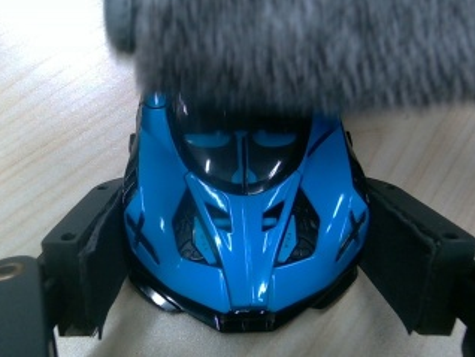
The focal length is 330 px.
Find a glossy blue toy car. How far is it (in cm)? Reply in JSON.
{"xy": [244, 194], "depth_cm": 7.9}
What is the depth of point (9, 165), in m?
0.120
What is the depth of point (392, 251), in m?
0.073
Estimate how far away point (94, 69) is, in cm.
14.6
